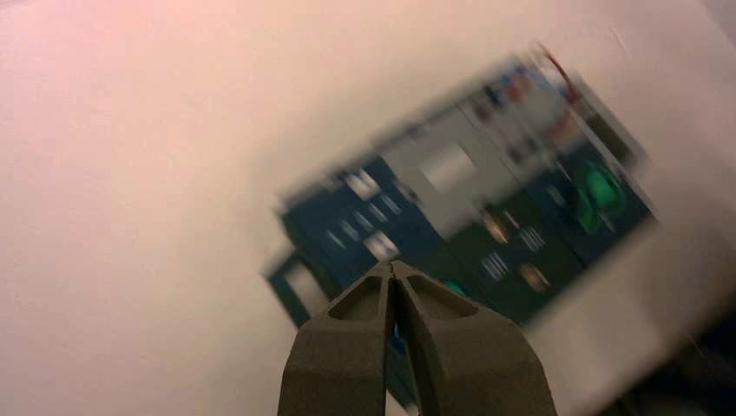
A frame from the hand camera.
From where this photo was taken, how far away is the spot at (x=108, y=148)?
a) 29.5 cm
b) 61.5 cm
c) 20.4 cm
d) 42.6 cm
d) 42.6 cm
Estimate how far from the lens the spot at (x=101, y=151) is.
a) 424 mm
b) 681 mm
a) 424 mm
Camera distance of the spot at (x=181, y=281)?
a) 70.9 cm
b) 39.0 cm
b) 39.0 cm
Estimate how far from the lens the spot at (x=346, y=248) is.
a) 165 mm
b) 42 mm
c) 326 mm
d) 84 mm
c) 326 mm
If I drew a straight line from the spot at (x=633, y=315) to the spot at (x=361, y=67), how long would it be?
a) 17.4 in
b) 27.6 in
a) 17.4 in
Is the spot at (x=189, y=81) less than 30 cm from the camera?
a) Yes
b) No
b) No
